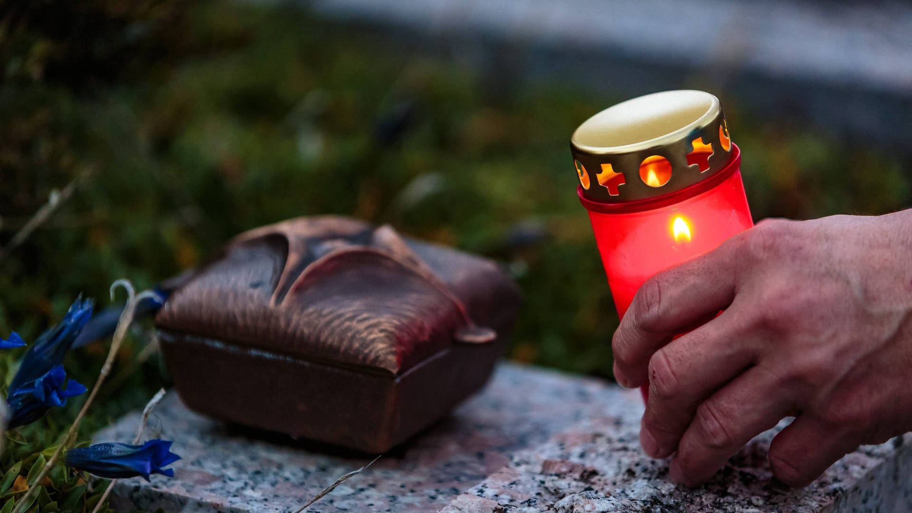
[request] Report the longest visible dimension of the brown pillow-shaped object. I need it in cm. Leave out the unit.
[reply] 17.3
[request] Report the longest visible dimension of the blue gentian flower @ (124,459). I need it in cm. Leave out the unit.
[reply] 4.8
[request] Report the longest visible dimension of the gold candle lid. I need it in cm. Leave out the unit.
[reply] 6.3
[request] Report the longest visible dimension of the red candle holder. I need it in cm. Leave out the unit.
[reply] 12.7
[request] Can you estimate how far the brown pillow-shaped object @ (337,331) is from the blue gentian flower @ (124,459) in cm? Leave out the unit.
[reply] 12.3
